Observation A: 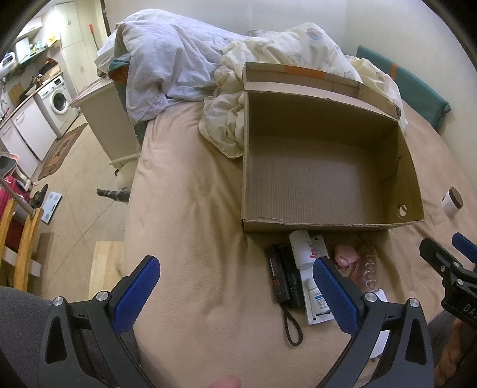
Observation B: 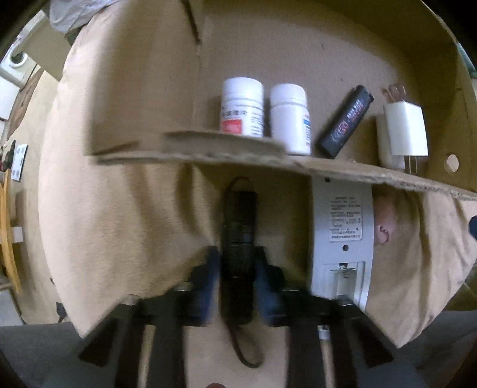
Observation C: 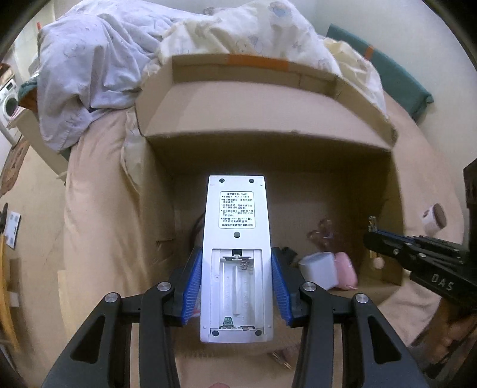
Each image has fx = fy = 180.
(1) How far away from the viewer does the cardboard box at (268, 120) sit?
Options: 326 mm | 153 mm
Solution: 153 mm
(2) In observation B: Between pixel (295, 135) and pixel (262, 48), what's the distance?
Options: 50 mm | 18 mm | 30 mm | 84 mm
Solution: 84 mm
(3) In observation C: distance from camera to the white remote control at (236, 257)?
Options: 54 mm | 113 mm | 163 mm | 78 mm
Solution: 113 mm
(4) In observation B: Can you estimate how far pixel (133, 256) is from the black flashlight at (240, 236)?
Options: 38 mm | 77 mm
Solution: 77 mm
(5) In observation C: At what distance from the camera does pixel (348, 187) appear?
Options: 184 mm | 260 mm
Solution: 260 mm
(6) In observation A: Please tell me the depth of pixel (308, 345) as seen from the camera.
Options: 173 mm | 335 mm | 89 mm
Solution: 173 mm
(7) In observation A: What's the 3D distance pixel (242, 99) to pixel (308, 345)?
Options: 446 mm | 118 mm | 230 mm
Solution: 446 mm
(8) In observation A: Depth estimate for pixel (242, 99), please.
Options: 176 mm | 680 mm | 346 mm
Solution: 346 mm
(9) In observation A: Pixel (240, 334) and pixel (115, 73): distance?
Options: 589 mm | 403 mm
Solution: 589 mm
